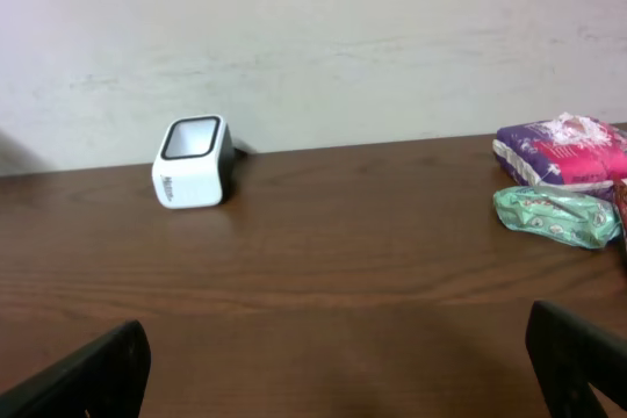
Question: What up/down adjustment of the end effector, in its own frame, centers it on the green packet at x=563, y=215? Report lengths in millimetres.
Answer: It's 81 millimetres down in the gripper's frame.

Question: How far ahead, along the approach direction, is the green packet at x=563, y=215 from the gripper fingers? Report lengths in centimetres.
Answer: 24.6 centimetres.

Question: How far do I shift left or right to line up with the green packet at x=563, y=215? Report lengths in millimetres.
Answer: My estimate is 221 millimetres to the right.

